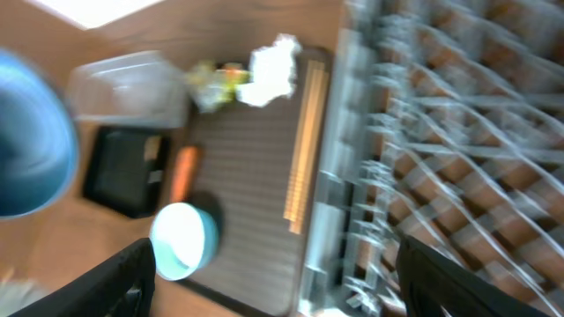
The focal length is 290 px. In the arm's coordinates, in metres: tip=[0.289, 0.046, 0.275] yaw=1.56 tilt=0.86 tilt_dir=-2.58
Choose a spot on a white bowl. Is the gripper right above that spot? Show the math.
White bowl: at (185, 236)
Going straight down, the gripper lands at: (411, 242)
Gap right in the picture ≈ -0.360 m
Gap up in the picture ≈ 0.005 m
Picture right, in the arm's axes = (cos(yaw), sin(yaw)) = (cos(1.56), sin(1.56)) = (0.011, 1.000)
Picture up, in the arm's axes = (-sin(yaw), cos(yaw)) = (-1.000, 0.011)
Move = gap right · picture right + gap up · picture up = -0.360 · (0.011, 1.000) + 0.005 · (-1.000, 0.011) = (-0.009, -0.360) m
New position = tip + move = (0.289, 0.046) + (-0.009, -0.360) = (0.280, -0.314) m
Distance to move = √((-0.009)² + (-0.360)²) = 0.360 m
Lined up (within 0.02 m)? 0.360 ≥ 0.02, so no
